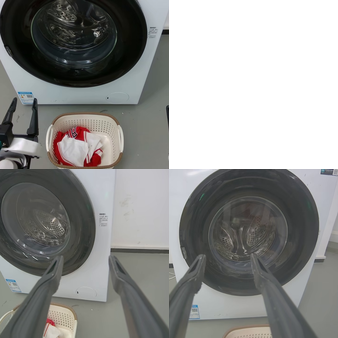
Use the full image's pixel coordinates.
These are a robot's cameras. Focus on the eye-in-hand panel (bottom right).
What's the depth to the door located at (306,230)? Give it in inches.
That's 17.5 in.
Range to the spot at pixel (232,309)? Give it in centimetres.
Maybe 59.6 cm.
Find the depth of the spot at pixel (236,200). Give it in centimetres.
That's 38.5 cm.
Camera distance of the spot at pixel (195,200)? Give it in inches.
I'd estimate 12.8 in.
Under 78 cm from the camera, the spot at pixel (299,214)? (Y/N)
Y
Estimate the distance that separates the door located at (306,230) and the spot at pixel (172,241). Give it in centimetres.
~49.1 cm
